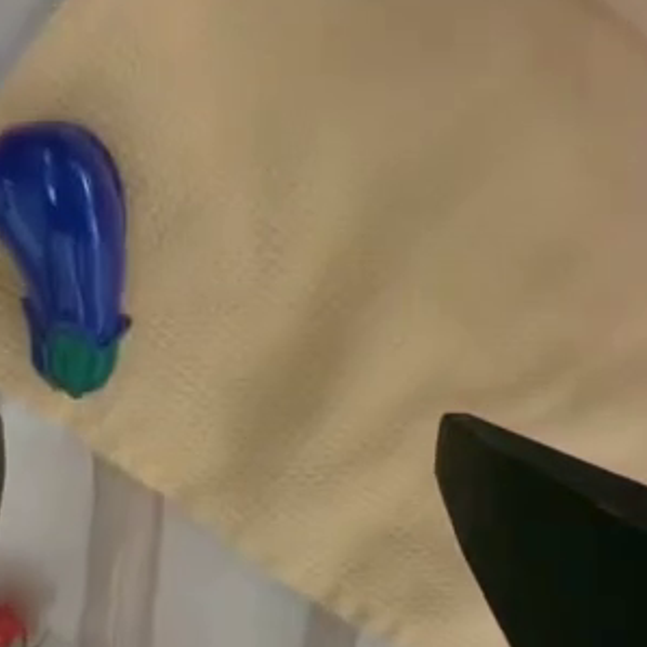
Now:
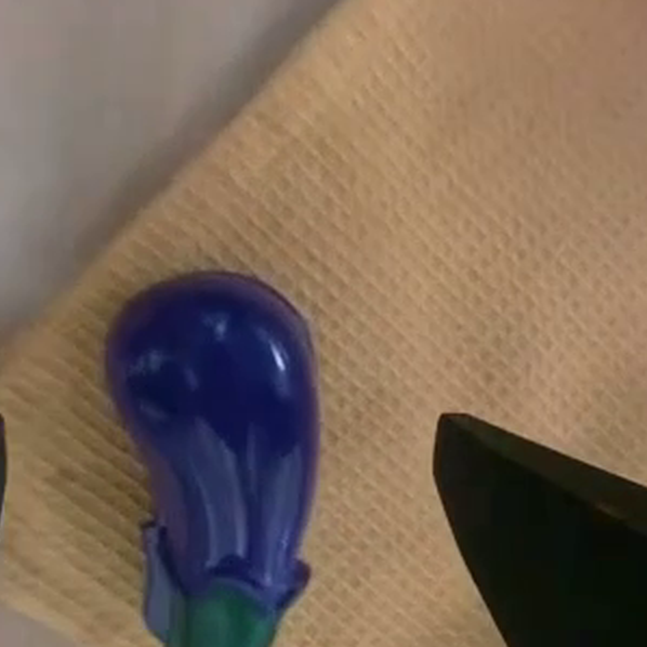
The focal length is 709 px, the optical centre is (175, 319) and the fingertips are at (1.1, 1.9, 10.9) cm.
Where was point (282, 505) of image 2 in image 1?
[101, 276]
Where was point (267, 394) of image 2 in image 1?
[80, 204]
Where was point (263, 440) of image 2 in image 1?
[83, 233]
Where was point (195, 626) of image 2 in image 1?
[55, 359]
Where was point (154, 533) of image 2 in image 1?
[23, 303]
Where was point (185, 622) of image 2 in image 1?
[49, 357]
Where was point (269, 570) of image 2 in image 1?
[97, 318]
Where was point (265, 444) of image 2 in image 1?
[84, 236]
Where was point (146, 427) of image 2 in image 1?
[8, 229]
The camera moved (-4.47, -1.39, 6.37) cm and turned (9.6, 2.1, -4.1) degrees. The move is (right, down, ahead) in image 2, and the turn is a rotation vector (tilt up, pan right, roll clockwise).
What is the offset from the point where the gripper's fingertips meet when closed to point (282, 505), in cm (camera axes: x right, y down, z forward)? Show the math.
Same point in image 1: (101, 276)
Lens distortion: small
With the camera's turn undone = (101, 276) rotated by (-9.6, -2.1, 4.1) degrees = (73, 389)
Disparity in x = 73 - 282 = -209 px
Pixels from centre = 73 - 175 = -102 px
Depth = (focal length · move right - pixels from centre · move ahead) / disparity = (709 · (-4.47) - (-102) · 6.37) / (-209) = (-3169.23 - (-649.74)) / (-209) = -2519.49 / (-209) = 12.1 cm
Right of the camera = (x - centre x) · depth / focal length = (282 - 175) · 12.1 / 709 = 1.8 cm
Down from the camera = (y - centre y) · depth / focal length = (505 - 319) · 12.1 / 709 = 3.2 cm
From the fingertips = (right, down, depth) - fingertips = (1.8, 3.2, 12.1) - (1.1, 1.9, 10.9) = (0.7, 1.3, 1.2) cm
Between the fingers? maybe
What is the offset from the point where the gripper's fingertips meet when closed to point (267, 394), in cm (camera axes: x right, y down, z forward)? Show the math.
Same point in image 1: (80, 204)
Lens distortion: small
With the camera's turn undone = (80, 204) rotated by (-9.6, -2.1, 4.1) degrees = (59, 316)
Disparity in x = 59 - 267 = -208 px
Pixels from centre = 59 - 175 = -116 px
Depth = (focal length · move right - pixels from centre · move ahead) / disparity = (709 · (-4.47) - (-116) · 6.37) / (-208) = (-3169.23 - (-738.92)) / (-208) = -2430.31 / (-208) = 11.7 cm
Right of the camera = (x - centre x) · depth / focal length = (267 - 175) · 11.7 / 709 = 1.5 cm
Down from the camera = (y - centre y) · depth / focal length = (394 - 319) · 11.7 / 709 = 1.2 cm
From the fingertips = (right, down, depth) - fingertips = (1.5, 1.2, 11.7) - (1.1, 1.9, 10.9) = (0.4, -0.7, 0.8) cm
Between the fingers? maybe
